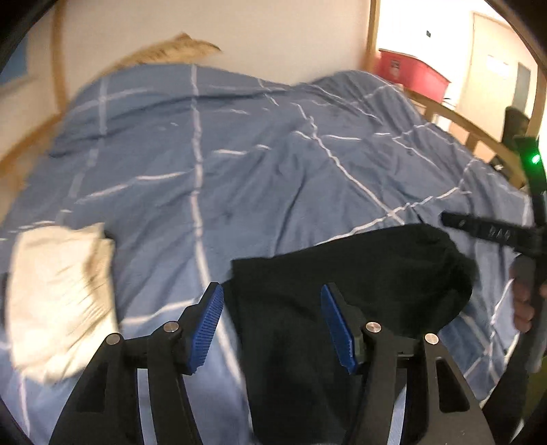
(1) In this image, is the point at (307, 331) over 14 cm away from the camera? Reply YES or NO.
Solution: YES.
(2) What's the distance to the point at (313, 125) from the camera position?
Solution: Roughly 51.1 cm.
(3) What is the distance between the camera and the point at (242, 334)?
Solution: Roughly 18.3 cm.
